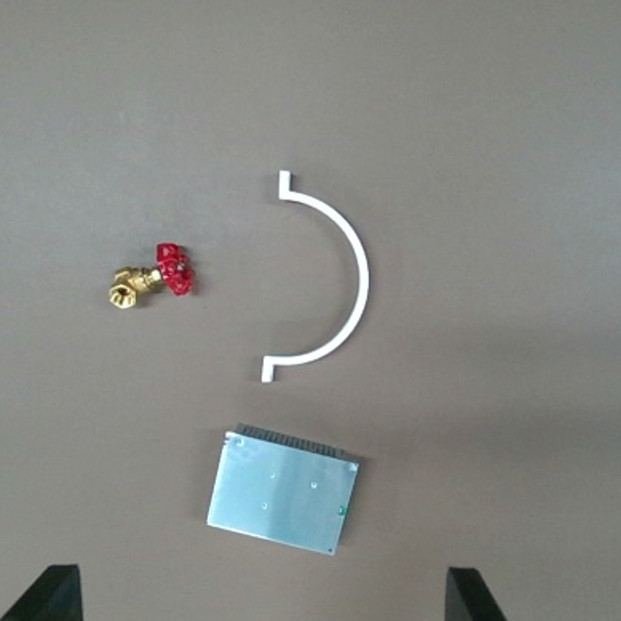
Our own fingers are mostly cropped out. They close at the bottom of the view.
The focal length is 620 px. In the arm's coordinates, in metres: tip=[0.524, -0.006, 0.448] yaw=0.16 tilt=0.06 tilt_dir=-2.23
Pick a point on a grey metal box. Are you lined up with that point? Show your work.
Grey metal box: at (283, 492)
Going straight down, the gripper lands at: (313, 370)
Gap right in the picture ≈ -0.031 m
Gap up in the picture ≈ -0.115 m
Picture right, in the arm's axes = (cos(yaw), sin(yaw)) = (cos(0.16), sin(0.16)) = (0.987, 0.159)
Picture up, in the arm's axes = (-sin(yaw), cos(yaw)) = (-0.159, 0.987)
Move = gap right × picture right + gap up × picture up = -0.031 × (0.987, 0.159) + (-0.115) × (-0.159, 0.987) = (-0.012, -0.118) m
Target = tip + move = (0.524, -0.006) + (-0.012, -0.118) = (0.512, -0.124) m
Distance to move = √((-0.012)² + (-0.118)²) = 0.119 m
Lined up (within 0.02 m)? 0.119 ≥ 0.02, so no
